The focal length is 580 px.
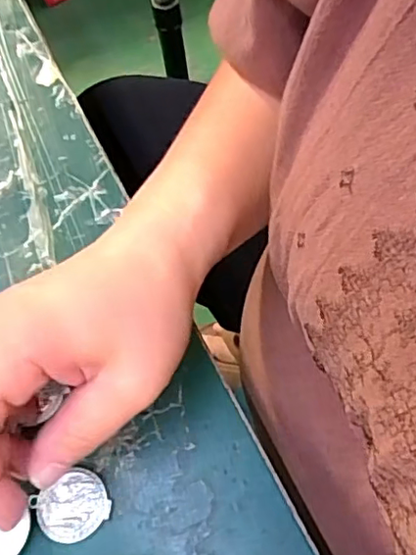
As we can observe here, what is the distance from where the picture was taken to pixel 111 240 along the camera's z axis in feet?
0.76

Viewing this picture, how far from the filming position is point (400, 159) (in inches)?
6.58

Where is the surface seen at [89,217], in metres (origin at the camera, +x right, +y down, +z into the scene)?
(-0.063, -0.033, 0.319)

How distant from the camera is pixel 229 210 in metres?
0.24

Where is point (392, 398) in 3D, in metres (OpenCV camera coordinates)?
(0.058, 0.038, 0.179)

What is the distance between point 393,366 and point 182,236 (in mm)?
94

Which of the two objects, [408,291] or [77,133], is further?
[77,133]

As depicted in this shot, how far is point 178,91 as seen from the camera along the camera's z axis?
0.52 metres

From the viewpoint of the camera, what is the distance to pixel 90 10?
4.511 ft

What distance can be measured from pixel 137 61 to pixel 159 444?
4.065 feet

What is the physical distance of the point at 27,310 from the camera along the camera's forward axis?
0.655 feet

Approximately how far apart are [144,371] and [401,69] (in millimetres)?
133

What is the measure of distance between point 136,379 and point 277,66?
0.501ft

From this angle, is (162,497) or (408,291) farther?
(162,497)

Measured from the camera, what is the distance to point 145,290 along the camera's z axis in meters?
0.21

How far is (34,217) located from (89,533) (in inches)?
6.33

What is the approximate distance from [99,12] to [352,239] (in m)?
1.37

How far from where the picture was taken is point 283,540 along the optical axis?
0.807ft

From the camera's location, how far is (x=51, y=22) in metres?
1.35

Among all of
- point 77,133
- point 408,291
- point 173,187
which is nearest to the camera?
point 408,291

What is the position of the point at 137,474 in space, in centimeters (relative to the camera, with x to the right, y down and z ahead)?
(-3.0, 8.6, 26.3)

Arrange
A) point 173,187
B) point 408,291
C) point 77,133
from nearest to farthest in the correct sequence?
point 408,291 < point 173,187 < point 77,133

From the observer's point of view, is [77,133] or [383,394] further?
[77,133]
